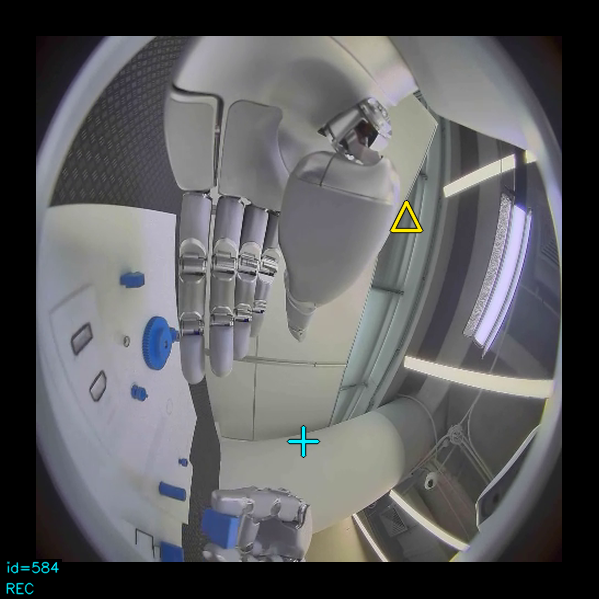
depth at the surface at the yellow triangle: 160 cm
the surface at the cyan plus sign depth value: 113 cm
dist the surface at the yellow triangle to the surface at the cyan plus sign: 249 cm
